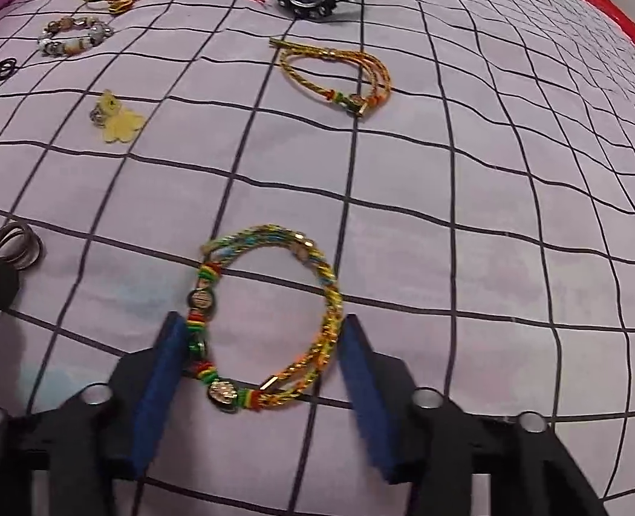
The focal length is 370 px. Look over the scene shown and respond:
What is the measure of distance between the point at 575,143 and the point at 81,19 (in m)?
0.37

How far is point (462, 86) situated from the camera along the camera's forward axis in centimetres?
19.5

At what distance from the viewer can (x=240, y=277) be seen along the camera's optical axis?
0.409 feet

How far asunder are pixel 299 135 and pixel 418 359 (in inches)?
4.11

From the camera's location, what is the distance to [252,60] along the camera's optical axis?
180 mm

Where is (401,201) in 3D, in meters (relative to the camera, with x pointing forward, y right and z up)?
(0.149, 0.035, 0.023)

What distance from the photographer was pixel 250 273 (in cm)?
12.6

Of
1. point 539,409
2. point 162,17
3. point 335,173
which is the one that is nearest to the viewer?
point 539,409

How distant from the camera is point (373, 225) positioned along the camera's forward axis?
142 mm

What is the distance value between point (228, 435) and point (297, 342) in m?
0.04

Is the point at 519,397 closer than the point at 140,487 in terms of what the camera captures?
No

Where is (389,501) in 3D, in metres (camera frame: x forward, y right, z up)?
(0.098, 0.026, -0.077)

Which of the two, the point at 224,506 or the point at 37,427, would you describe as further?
the point at 224,506

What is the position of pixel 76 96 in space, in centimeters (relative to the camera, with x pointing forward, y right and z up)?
(15.5, -12.7, 8.7)

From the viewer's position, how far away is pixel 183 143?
14.7cm

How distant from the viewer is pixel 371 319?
125 millimetres

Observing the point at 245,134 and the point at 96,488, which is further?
the point at 245,134

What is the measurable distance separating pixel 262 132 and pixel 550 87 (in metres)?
0.23

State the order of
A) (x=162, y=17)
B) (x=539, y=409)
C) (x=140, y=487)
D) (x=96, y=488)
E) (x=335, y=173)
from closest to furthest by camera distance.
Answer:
1. (x=96, y=488)
2. (x=140, y=487)
3. (x=539, y=409)
4. (x=335, y=173)
5. (x=162, y=17)

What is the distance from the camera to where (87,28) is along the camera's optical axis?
0.20m

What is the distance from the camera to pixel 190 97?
161mm

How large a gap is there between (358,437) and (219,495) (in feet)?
0.15

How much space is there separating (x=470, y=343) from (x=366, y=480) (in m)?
0.06
